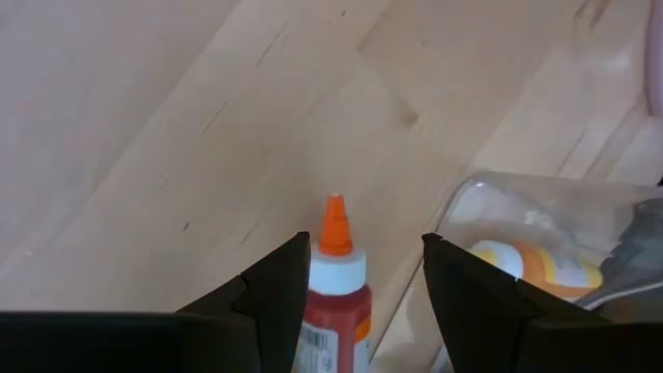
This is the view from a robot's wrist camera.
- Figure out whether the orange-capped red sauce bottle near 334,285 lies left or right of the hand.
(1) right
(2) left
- (2) left
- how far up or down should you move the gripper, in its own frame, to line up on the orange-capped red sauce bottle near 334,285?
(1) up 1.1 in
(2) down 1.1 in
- (2) down 1.1 in
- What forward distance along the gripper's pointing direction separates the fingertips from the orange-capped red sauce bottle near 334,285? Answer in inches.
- 0.8 in.
